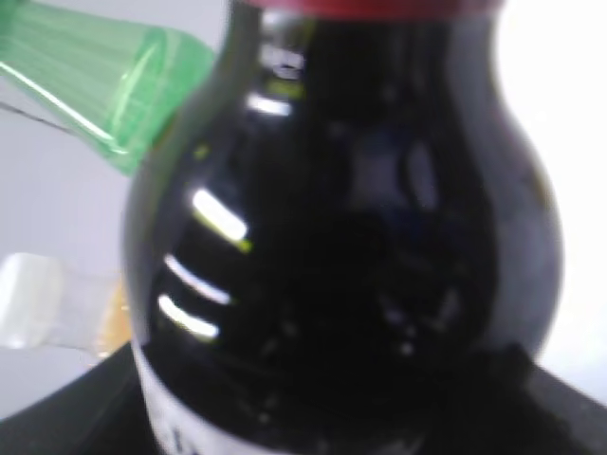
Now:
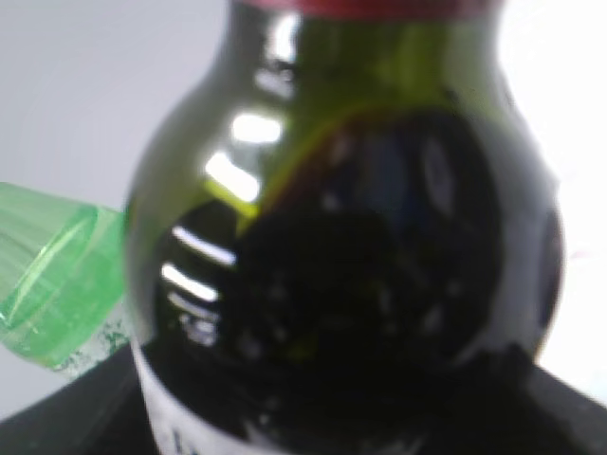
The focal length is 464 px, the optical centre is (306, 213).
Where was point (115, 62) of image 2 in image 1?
out of view
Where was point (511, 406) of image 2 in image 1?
on the gripper
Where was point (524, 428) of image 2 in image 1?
on the gripper
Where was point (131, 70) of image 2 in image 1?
out of view
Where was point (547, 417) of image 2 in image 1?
on the gripper
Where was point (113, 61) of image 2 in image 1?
out of view
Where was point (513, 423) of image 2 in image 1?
on the gripper
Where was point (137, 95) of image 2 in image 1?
out of view
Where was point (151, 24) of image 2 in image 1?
out of view
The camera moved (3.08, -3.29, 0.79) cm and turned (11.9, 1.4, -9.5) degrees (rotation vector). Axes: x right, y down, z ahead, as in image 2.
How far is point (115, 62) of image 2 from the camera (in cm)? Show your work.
Same point in image 1: out of view, so can't triangulate
Estimated depth ≈ 37.0 cm
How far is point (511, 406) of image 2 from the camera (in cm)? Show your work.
Same point in image 1: it moves with the camera, so can't triangulate
Estimated depth ≈ 7.8 cm
